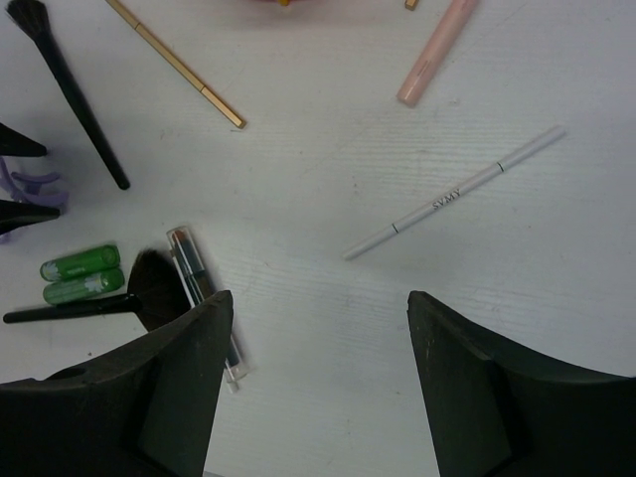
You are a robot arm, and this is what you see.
**Question:** Which way does the black handle located at <45, 42> slide in the picture if it's pulled toward the white slim pencil located at <551, 136>, right or left?
**Answer:** right

**Question:** Is more or less of the black handle located at <45, 42> found on the photo's right half than on its left half?
**Answer:** less

**Question:** Turn this photo upside down. Is the gripper then to the right or left of the white slim pencil located at <551, 136>?
**Answer:** right

**Question:** Reading the photo row by row from the bottom, which of the white slim pencil located at <551, 136> or the black handle located at <45, 42> would you reach first?
**Answer:** the white slim pencil

